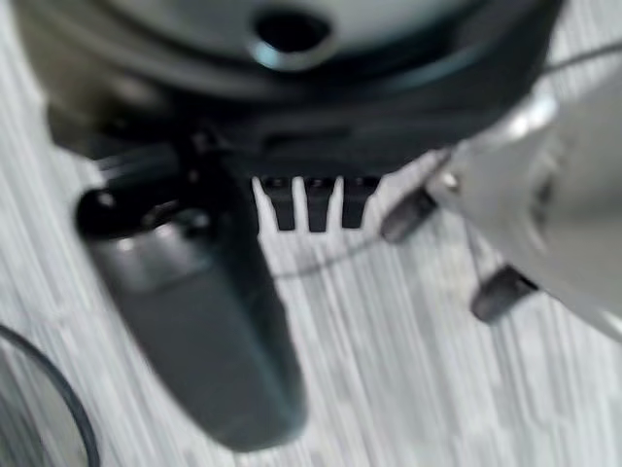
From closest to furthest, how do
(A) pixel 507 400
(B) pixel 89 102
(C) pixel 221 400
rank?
(B) pixel 89 102, (C) pixel 221 400, (A) pixel 507 400

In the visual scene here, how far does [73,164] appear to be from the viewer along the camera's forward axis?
643 mm

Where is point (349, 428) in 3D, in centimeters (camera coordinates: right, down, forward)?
(9.6, 45.3, 72.1)

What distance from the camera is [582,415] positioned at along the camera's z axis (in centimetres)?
63.4

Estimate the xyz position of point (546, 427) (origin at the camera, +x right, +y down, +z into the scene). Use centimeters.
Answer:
(52.9, 41.2, 65.1)

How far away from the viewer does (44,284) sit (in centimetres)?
70.8

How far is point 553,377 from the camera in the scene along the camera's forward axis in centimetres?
62.8

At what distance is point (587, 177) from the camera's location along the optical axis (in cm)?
10.8

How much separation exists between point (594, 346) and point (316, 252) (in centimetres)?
60.9

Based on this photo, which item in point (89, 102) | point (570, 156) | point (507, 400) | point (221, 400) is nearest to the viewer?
point (89, 102)

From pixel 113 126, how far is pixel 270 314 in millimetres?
51

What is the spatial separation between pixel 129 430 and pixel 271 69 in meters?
0.990

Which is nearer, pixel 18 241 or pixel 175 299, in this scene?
pixel 175 299

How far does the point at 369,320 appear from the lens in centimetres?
65.7

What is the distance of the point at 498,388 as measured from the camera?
2.130 ft

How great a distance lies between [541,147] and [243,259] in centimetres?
17.8

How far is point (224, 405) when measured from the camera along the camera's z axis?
0.079 m

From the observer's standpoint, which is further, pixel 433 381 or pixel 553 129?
pixel 433 381

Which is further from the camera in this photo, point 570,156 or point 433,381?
point 433,381

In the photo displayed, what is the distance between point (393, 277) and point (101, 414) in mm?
821

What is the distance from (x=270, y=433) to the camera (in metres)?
0.090

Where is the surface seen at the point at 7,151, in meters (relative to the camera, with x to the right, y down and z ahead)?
(-0.682, -0.208, 0.650)

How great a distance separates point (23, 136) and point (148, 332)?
0.878m
